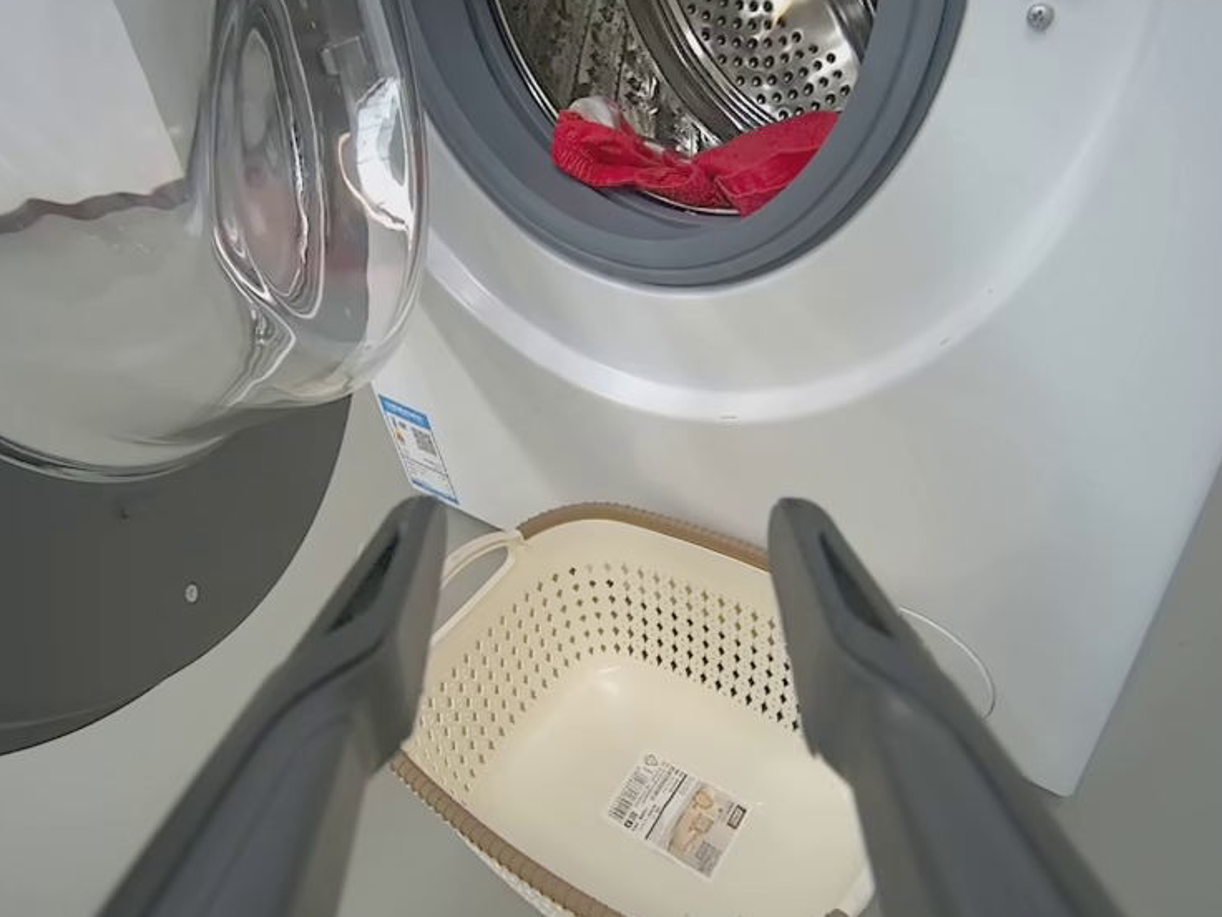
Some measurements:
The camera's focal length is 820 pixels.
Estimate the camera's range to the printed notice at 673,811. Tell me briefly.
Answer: The printed notice at 673,811 has a depth from the camera of 0.556 m.
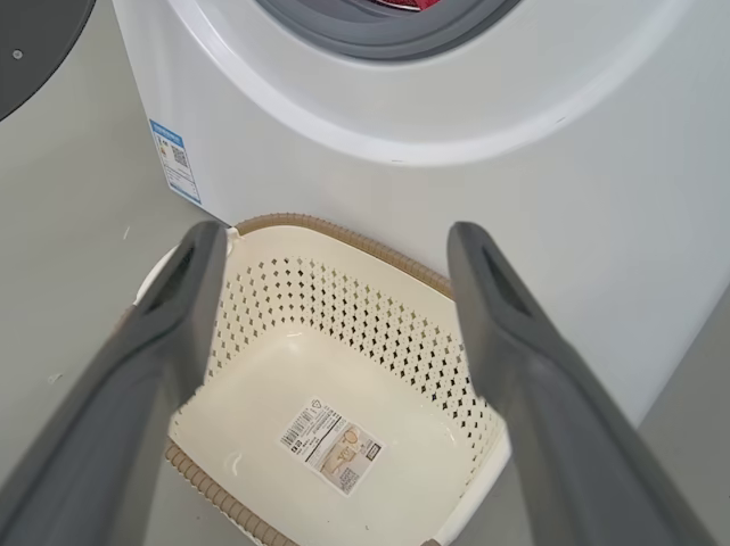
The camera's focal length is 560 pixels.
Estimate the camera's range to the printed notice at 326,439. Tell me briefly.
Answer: The printed notice at 326,439 has a depth from the camera of 0.524 m.
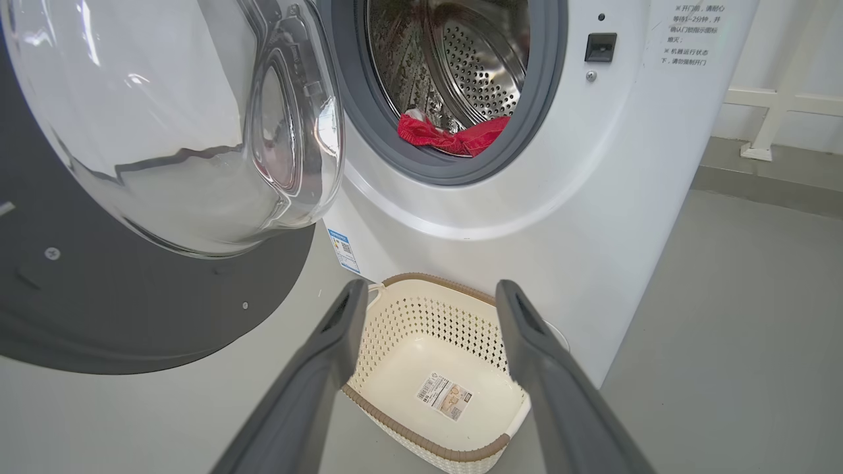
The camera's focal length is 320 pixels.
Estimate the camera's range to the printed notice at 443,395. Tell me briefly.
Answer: The printed notice at 443,395 has a depth from the camera of 0.553 m.
